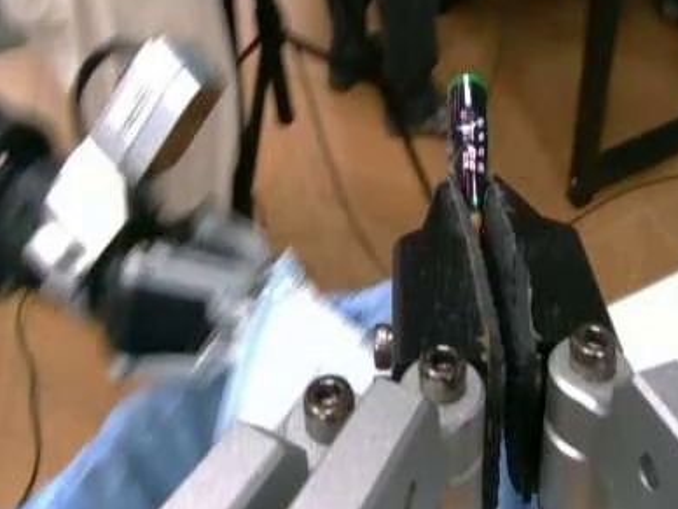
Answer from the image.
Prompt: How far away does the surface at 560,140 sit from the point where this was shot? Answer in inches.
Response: 59.6 in

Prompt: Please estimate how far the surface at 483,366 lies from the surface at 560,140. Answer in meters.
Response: 1.563 m

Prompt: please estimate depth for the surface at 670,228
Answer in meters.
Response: 1.287 m

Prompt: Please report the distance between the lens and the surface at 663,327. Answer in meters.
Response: 0.329 m

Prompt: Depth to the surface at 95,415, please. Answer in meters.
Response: 1.297 m

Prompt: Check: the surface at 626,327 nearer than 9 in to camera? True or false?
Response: false

